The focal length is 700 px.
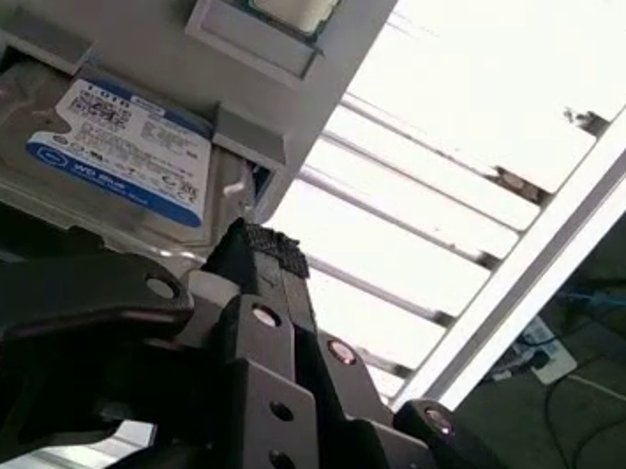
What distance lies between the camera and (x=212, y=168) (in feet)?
0.88

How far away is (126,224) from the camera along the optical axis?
0.643 ft

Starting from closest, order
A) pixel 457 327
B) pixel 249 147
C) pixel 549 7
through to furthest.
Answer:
pixel 249 147 → pixel 549 7 → pixel 457 327

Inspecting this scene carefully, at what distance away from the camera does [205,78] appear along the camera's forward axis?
0.31 metres

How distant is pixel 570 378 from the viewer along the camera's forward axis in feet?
4.82

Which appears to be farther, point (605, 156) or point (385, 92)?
point (605, 156)

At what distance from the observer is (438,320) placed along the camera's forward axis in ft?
1.29

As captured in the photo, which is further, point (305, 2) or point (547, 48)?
point (547, 48)

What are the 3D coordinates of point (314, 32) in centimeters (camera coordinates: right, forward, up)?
(0.0, 30.7, 8.4)

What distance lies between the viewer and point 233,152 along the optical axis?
11.59 inches

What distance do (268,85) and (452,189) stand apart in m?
0.11

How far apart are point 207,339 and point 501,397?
1465 mm

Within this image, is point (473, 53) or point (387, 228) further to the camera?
point (387, 228)

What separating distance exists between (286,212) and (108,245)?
17.6cm

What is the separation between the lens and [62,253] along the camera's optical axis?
0.18m

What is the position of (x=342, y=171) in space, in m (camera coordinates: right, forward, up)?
(0.013, 0.348, 0.030)

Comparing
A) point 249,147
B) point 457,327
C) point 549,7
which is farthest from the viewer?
point 457,327

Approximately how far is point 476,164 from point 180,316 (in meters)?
0.27

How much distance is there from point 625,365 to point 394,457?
1491 millimetres

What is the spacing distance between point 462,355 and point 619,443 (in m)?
1.34

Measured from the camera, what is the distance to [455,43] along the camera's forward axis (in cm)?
32.7

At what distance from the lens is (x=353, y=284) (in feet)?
1.24

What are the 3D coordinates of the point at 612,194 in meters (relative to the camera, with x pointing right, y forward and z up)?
(0.144, 0.365, 0.018)
